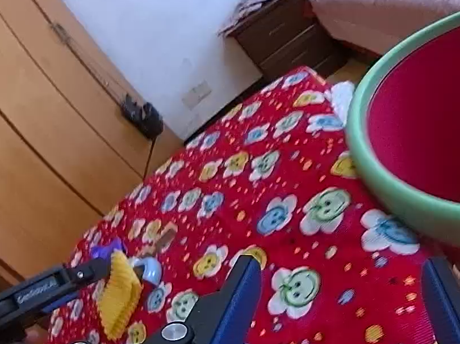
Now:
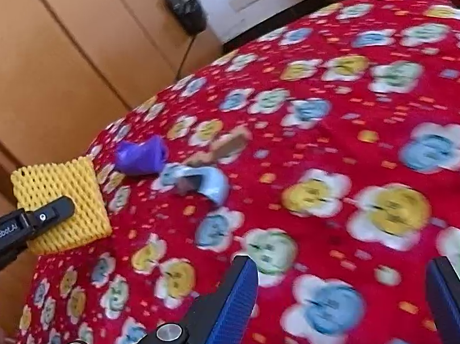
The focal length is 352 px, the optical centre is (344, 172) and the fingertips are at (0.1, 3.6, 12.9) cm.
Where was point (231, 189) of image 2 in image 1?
[165, 269]
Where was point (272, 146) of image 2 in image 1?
[189, 234]
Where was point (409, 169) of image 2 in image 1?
[259, 234]
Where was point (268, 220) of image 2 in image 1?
[185, 284]
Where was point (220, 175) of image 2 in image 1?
[156, 262]
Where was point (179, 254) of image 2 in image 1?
[137, 319]
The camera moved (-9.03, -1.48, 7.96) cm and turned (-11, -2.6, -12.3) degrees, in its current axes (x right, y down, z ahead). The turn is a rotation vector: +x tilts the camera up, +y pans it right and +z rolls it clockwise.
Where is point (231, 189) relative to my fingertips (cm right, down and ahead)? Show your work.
Match in image 1: (165, 269)
Lens distortion: too large to triangulate
Depth by eye ≈ 24.2 cm
Right of the camera ≈ -8.0 cm
Down from the camera ≈ 1.2 cm
From the fingertips = (right, down, depth) - fingertips = (-8.0, 1.2, 24.2) - (0.1, 3.6, 12.9) = (-8.1, -2.4, 11.3) cm
Between the fingers? no
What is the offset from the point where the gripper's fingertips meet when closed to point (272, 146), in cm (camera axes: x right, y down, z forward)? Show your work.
Match in image 1: (189, 234)
Lens distortion: too large to triangulate
Depth by eye ≈ 25.5 cm
Right of the camera = (x - centre x) * depth / focal length = (272 - 344) * 25.5 / 352 = -5.2 cm
Down from the camera = (y - centre y) * depth / focal length = (146 - 172) * 25.5 / 352 = -1.9 cm
From the fingertips = (right, down, depth) - fingertips = (-5.2, -1.9, 25.5) - (0.1, 3.6, 12.9) = (-5.3, -5.5, 12.6) cm
Between the fingers? no
